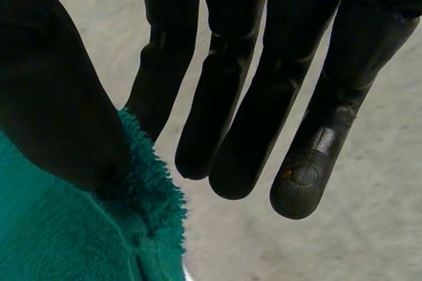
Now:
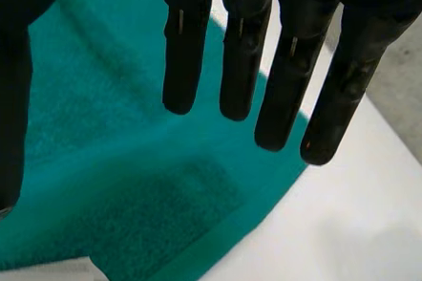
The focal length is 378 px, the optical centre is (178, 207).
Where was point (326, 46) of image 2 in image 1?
hidden
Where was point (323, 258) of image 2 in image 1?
out of view
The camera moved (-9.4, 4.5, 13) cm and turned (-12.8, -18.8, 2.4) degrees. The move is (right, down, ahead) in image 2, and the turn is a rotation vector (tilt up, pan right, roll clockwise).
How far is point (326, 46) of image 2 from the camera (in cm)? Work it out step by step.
Same point in image 1: hidden, so can't triangulate
Estimated depth ≈ 60.3 cm
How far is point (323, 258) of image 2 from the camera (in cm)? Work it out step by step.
Same point in image 1: out of view, so can't triangulate
Estimated depth ≈ 30.3 cm
